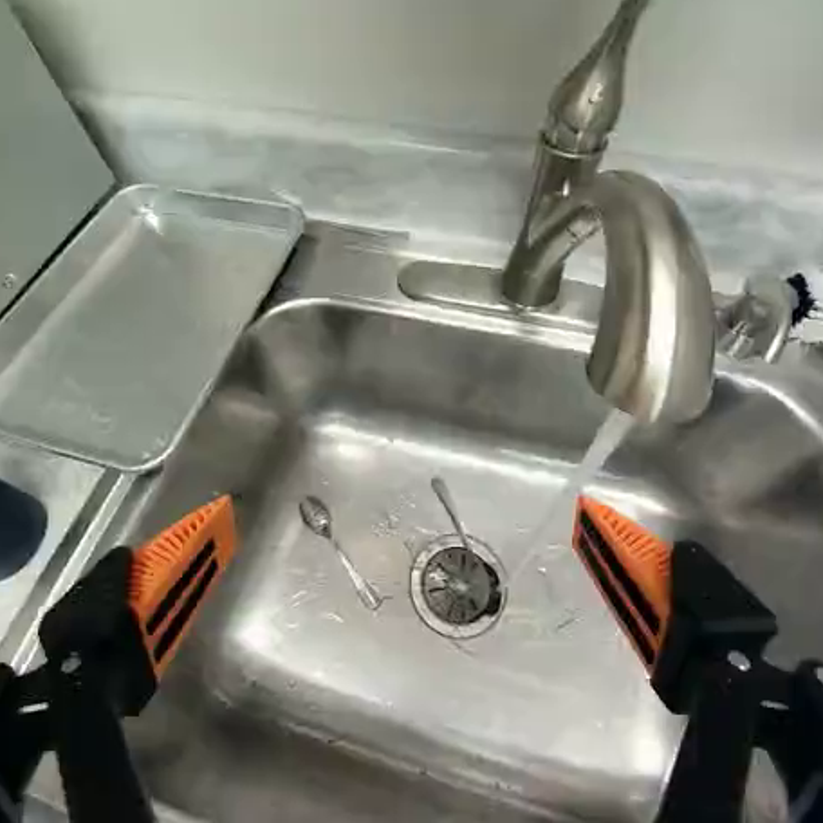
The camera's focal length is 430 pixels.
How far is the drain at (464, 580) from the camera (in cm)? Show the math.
True size ≈ 11.1 cm
Edges: (424, 621), (492, 553)
Size in pixels = √((492 − 424)² + (621 − 553)²) = 96 px
Distance = focal length × true size ÷ size in pixels = 430 × 11.1 ÷ 96 = 49.7 cm
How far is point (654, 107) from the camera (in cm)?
35.6
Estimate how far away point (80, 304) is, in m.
0.447
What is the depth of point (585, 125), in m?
0.277
